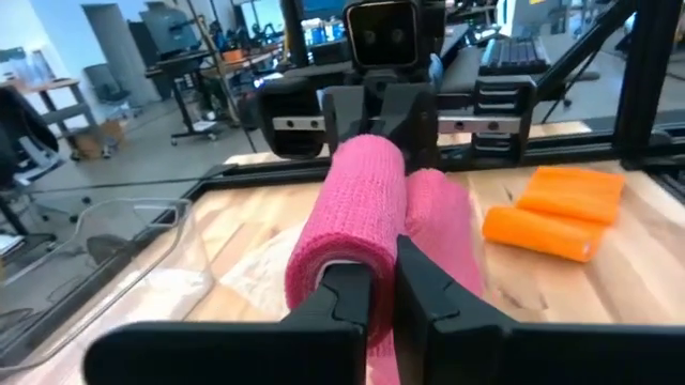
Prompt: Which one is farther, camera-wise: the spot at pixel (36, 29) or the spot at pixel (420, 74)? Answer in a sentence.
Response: The spot at pixel (36, 29) is further away.

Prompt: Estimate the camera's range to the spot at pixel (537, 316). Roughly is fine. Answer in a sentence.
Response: It's about 0.31 m away.

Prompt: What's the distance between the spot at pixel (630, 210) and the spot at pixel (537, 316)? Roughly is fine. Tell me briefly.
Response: Estimated: 0.22 m.

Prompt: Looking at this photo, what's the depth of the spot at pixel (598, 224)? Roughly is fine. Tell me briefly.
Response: Close to 0.40 m.

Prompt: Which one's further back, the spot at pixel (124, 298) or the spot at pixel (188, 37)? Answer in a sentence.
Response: The spot at pixel (188, 37) is the farther one.

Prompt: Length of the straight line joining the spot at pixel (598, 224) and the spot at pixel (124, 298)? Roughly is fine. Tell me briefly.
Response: Straight line: 0.58 m.

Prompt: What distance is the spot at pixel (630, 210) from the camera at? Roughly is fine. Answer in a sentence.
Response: The camera is 0.41 m from the spot at pixel (630, 210).

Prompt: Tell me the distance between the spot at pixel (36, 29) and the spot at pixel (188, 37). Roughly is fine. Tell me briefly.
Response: About 1.52 m apart.

